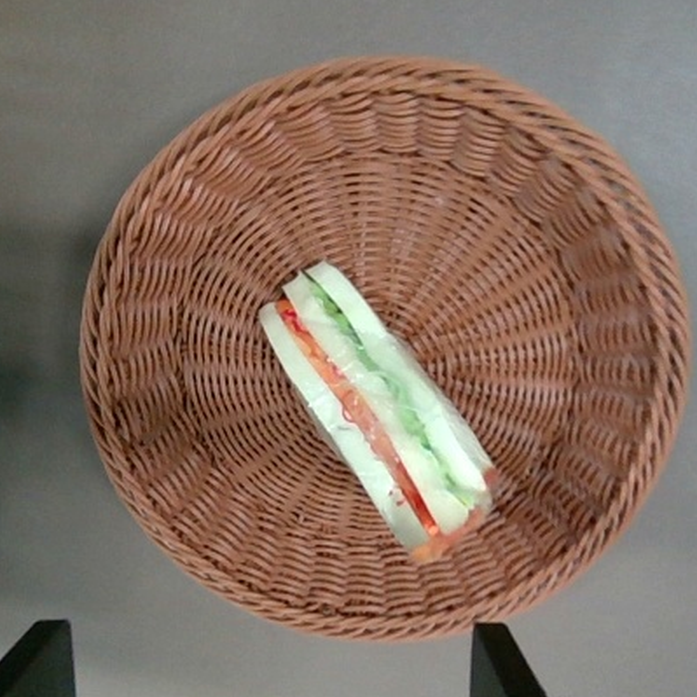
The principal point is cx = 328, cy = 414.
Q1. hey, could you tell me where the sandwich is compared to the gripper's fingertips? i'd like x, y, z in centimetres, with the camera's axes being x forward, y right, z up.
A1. (12.9, 3.3, 5.6)

